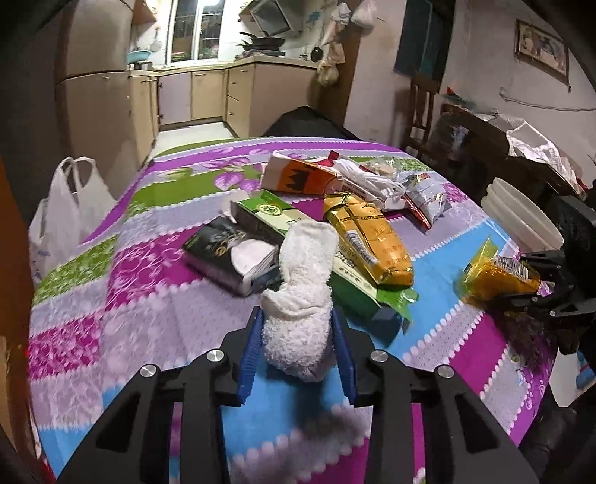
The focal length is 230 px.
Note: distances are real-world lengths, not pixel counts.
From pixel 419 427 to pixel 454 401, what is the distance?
0.282ft

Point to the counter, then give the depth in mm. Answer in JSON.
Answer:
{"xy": [285, 60], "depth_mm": 1141}

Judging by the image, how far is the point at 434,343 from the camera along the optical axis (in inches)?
5.61

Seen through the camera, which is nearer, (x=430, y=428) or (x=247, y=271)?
(x=430, y=428)

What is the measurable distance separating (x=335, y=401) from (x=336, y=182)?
0.721ft

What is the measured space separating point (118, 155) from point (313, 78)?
4.533 ft

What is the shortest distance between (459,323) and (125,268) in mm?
292

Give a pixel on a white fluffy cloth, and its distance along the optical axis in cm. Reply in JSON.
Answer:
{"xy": [301, 290], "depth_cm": 11.8}

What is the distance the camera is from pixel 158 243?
0.588ft

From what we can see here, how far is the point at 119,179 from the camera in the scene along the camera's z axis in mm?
720

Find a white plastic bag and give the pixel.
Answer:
(70, 208)

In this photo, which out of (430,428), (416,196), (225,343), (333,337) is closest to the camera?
(430,428)

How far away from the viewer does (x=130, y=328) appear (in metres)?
0.120

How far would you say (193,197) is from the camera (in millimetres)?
236

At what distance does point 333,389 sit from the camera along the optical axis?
116 millimetres

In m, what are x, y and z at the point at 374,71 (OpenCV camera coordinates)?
(0.540, -1.271, 1.143)

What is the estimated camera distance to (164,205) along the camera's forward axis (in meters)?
0.219

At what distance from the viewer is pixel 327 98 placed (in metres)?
1.355

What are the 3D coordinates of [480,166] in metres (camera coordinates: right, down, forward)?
(1.306, -0.621, 1.145)

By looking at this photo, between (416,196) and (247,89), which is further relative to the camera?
(247,89)
